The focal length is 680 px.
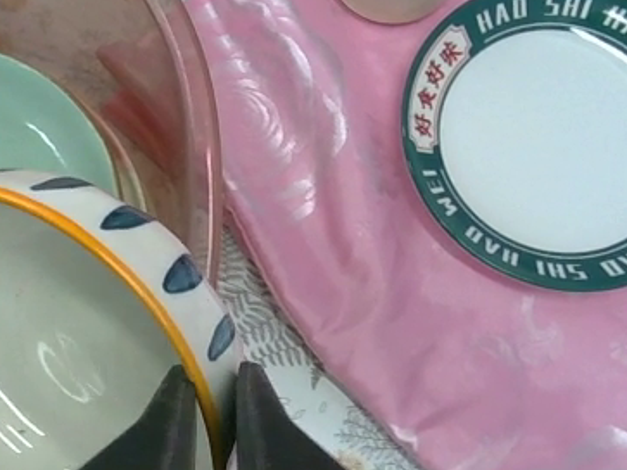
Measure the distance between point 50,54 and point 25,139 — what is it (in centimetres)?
11.6

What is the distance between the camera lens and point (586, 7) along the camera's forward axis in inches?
18.28

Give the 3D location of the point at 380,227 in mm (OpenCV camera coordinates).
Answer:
(38, -4, 409)

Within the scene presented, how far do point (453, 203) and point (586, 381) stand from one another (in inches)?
5.13

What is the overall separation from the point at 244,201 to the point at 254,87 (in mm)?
87

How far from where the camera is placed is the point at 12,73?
347 mm

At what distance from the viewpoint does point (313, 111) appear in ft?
1.388

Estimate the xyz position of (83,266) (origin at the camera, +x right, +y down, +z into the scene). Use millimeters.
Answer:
(-57, 8, 164)

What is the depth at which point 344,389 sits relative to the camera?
1.321 ft

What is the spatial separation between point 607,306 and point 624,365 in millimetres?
36

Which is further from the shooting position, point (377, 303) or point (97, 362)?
point (377, 303)

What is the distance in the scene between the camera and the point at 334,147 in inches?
16.36

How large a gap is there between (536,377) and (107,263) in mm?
342

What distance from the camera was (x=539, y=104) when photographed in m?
0.453

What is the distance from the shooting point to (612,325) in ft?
1.395

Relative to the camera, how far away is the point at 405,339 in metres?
0.397

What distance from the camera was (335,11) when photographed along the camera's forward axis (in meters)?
0.460

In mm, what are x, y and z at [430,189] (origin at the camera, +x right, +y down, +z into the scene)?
(68, -26, 418)

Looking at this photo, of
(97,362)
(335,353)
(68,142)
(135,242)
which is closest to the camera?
(135,242)

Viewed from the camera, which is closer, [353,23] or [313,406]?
[313,406]

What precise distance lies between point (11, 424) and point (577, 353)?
1.116 ft

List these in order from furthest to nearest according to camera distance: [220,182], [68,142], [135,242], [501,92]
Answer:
[501,92]
[68,142]
[220,182]
[135,242]

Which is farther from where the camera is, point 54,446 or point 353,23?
point 353,23
